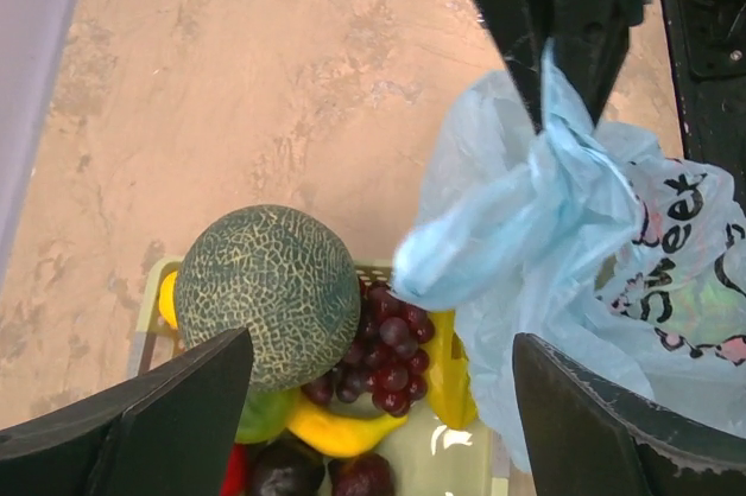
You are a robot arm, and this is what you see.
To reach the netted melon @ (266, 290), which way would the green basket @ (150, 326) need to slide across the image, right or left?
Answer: right
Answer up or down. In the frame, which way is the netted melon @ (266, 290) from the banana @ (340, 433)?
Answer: up
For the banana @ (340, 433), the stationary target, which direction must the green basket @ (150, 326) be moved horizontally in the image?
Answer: right
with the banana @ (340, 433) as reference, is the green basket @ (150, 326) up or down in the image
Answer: up
